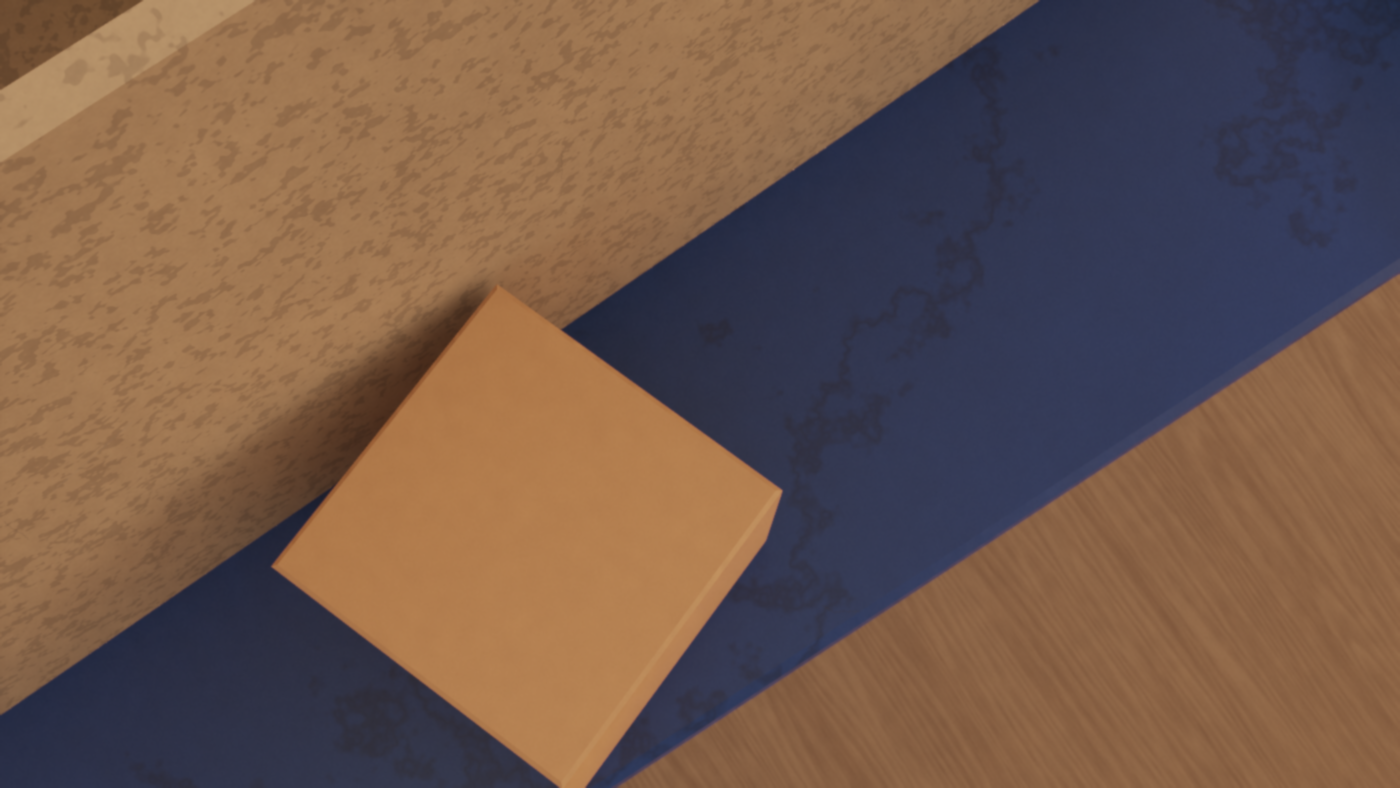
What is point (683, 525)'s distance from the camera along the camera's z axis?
0.269 meters

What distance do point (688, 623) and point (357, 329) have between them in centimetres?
7.1

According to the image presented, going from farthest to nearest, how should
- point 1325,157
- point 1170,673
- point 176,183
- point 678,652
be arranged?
1. point 1170,673
2. point 1325,157
3. point 678,652
4. point 176,183

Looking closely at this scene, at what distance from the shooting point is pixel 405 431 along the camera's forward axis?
272 millimetres

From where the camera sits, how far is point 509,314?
0.276m

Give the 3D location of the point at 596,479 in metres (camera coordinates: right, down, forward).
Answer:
(-0.016, 0.014, 0.270)

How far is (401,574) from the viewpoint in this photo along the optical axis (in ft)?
0.875

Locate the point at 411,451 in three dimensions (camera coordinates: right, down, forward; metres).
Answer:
(-0.046, 0.009, 0.271)

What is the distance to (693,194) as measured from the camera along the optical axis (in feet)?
1.033

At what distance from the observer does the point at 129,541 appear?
0.280 metres

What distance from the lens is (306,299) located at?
0.788 ft

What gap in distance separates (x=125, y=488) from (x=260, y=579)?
0.226 feet

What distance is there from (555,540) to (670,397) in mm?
70

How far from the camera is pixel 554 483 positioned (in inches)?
10.64

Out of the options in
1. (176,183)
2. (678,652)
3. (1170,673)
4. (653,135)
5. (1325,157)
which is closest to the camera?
(176,183)

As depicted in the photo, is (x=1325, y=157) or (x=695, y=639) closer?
(x=695, y=639)

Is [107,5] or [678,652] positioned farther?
[107,5]

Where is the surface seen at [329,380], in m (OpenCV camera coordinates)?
(-0.060, -0.002, 0.275)

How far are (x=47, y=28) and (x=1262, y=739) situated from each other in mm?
791

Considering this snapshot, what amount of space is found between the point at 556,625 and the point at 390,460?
38 millimetres

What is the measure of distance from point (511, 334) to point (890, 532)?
0.302 ft

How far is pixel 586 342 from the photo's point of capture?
335mm

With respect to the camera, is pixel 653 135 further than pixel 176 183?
Yes
